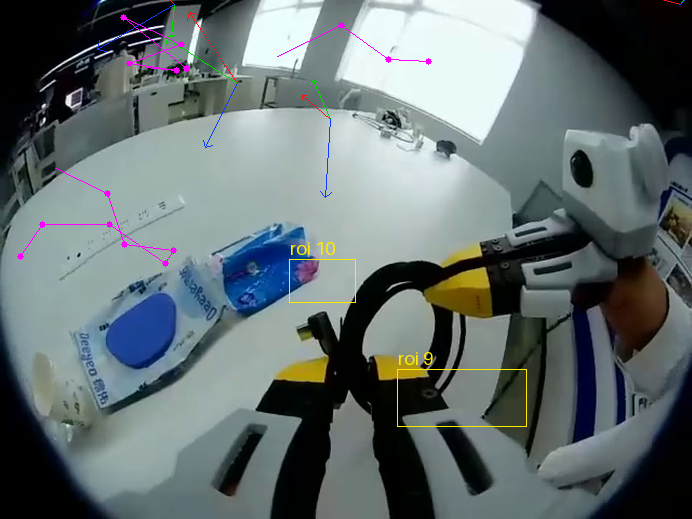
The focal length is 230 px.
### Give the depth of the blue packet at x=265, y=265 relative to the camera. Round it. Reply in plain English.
Somewhere near 28 cm.

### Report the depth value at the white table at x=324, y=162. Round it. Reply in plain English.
Roughly 56 cm from the viewpoint.

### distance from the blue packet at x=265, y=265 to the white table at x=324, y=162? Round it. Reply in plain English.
Roughly 39 cm in a straight line.

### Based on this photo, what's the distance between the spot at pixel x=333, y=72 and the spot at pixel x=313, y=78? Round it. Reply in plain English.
~34 cm

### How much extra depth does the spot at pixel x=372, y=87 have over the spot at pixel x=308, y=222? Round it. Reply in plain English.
The spot at pixel x=372, y=87 is 154 cm farther back.

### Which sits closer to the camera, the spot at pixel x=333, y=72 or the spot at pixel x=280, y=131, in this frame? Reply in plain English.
It's the spot at pixel x=280, y=131.

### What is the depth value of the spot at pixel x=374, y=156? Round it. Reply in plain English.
I'd estimate 72 cm.

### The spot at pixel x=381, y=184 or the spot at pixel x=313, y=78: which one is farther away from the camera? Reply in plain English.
The more distant is the spot at pixel x=313, y=78.

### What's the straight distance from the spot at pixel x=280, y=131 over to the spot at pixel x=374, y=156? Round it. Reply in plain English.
That's roughly 34 cm.

